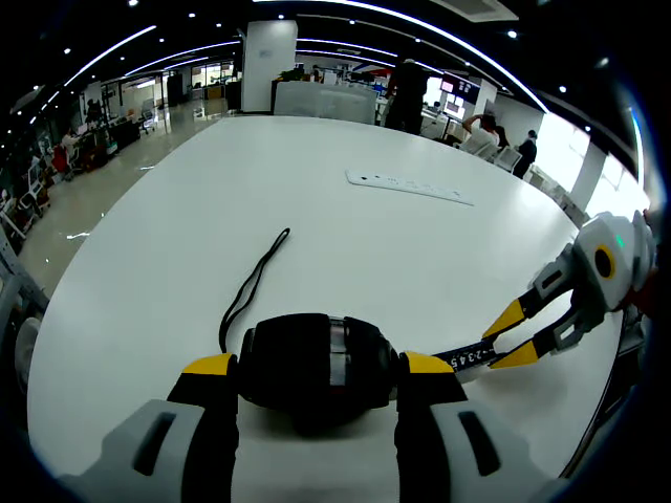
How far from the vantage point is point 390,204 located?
13.41 inches

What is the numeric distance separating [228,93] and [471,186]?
5.494 m

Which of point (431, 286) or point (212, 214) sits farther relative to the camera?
point (212, 214)

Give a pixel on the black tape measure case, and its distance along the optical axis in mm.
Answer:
[314,363], 82 mm

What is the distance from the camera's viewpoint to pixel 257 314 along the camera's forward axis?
0.600ft

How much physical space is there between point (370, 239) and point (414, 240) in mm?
66

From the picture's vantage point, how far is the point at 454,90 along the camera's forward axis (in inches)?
121.52

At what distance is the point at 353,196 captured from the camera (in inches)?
13.43

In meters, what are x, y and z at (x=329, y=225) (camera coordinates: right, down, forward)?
(0.004, -0.038, 0.280)

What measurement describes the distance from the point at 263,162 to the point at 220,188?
4.60 inches

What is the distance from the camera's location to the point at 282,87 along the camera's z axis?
759mm

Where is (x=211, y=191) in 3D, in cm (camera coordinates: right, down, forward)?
(-18.3, -10.3, 30.9)

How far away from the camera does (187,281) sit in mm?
193

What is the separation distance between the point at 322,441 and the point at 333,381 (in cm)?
9.1

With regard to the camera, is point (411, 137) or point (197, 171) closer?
point (197, 171)

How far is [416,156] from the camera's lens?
576 millimetres

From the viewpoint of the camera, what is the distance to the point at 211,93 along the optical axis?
3.617m

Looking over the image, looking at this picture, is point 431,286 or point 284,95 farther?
point 284,95
